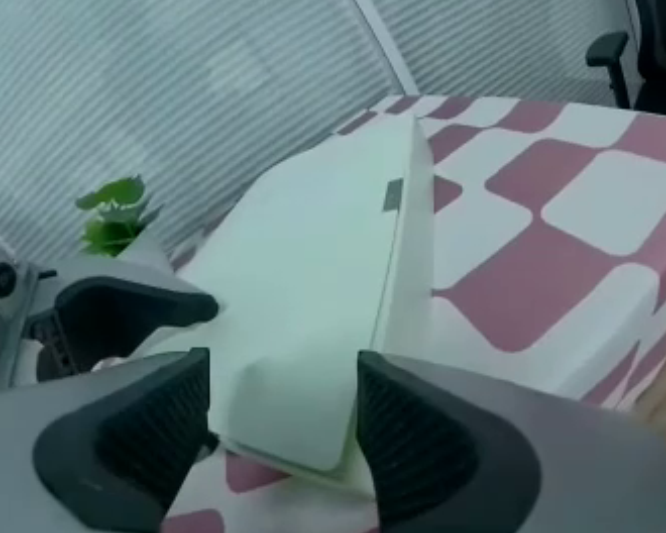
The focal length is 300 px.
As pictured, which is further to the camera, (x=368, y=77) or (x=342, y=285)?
(x=368, y=77)

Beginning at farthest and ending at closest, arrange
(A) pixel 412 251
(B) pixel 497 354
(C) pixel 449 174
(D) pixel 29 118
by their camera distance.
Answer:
1. (D) pixel 29 118
2. (C) pixel 449 174
3. (A) pixel 412 251
4. (B) pixel 497 354

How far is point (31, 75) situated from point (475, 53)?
1.064m

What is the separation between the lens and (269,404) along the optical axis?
0.133 m

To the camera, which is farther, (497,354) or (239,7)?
(239,7)

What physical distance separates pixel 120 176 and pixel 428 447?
73.1 centimetres

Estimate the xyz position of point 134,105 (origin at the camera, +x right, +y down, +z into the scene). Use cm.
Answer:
(-41.3, -32.6, 49.2)

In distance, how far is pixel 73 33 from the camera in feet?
1.204

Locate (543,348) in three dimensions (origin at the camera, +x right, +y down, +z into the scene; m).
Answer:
(0.108, 0.045, 0.148)

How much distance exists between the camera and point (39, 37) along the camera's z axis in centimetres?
34.0

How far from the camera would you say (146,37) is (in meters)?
0.429

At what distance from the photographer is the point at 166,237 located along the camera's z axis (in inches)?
25.88

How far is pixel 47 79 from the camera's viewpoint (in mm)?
394

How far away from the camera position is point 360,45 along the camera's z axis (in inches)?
22.27

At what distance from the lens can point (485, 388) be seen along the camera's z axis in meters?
0.086

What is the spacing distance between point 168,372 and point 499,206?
244 mm

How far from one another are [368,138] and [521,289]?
207 millimetres

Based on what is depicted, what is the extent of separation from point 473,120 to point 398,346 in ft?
1.041

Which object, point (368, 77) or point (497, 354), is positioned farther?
point (368, 77)

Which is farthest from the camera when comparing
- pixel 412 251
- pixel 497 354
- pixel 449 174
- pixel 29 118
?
pixel 29 118

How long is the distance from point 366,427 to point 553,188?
0.703ft

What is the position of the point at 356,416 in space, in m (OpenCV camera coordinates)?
(0.010, 0.057, 0.115)

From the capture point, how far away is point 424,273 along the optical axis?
202 millimetres
